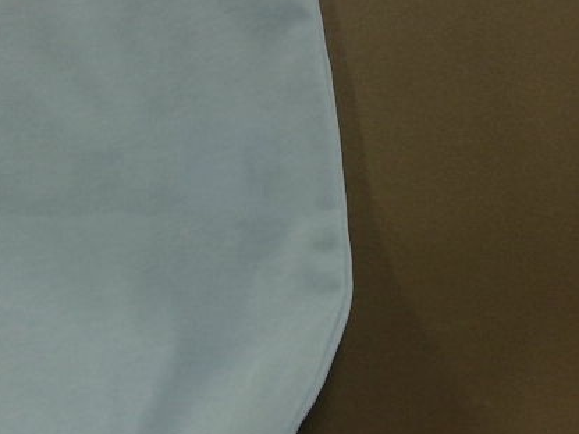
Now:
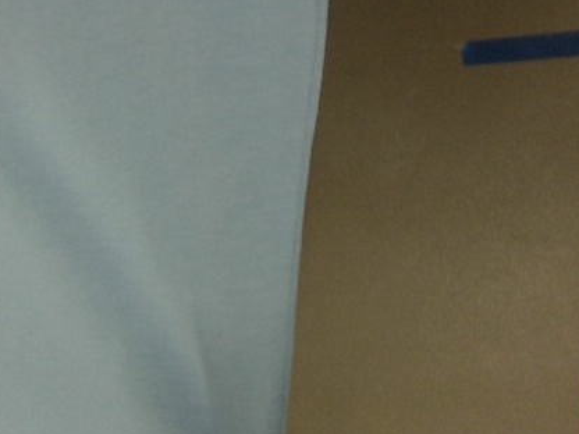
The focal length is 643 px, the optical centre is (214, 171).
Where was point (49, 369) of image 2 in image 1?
out of view
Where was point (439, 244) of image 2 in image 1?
out of view
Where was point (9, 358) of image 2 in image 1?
out of view
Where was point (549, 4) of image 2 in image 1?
out of view
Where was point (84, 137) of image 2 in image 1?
out of view
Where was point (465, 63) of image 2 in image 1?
out of view
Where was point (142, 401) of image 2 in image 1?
out of view
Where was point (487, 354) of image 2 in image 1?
out of view
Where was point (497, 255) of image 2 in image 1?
out of view
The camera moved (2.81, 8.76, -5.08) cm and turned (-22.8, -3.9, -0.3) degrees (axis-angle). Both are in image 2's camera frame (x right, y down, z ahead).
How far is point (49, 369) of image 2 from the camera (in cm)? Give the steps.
Same point in image 1: out of view, so can't triangulate
Depth by eye ≈ 26.3 cm
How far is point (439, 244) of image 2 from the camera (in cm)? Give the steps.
Same point in image 1: out of view, so can't triangulate
Depth by eye ≈ 28.6 cm
